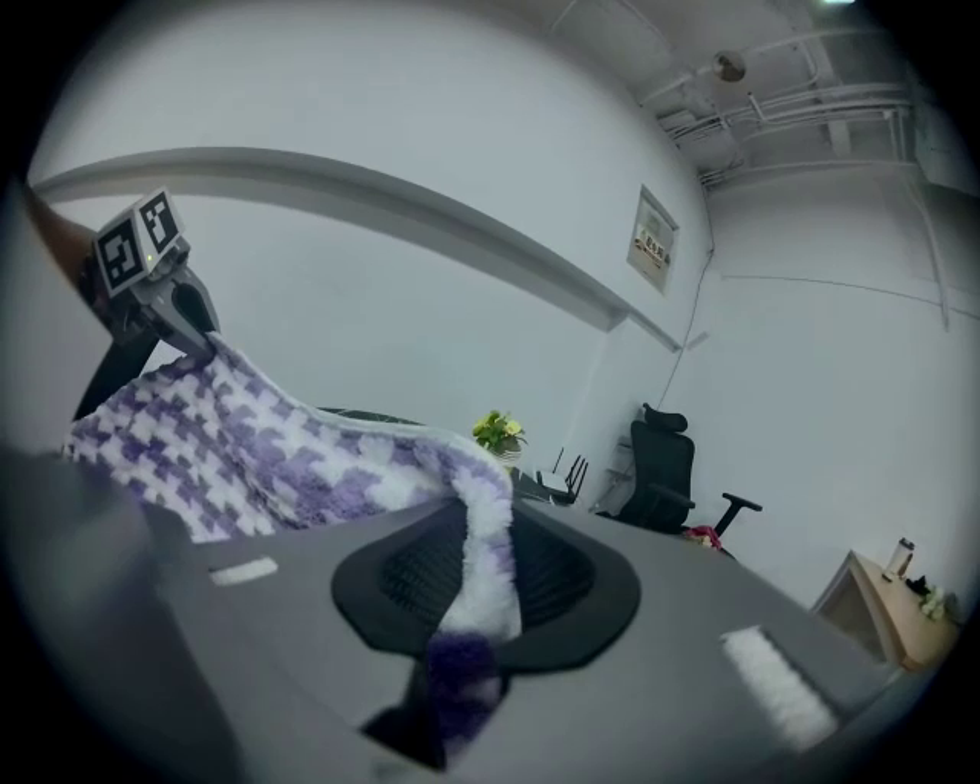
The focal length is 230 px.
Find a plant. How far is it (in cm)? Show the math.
Position in the image: (498, 434)
Edge pixels: (483, 418), (516, 451)
Span in pixels = √((516 - 483)² + (451 - 418)²) = 47 px
True span ≈ 9.5 cm
Depth = focal length × true span / span in pixels = 230 × 9.5 / 47 = 46.5 cm
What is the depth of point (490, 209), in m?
0.71
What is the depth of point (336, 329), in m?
0.76
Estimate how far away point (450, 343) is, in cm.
94.7
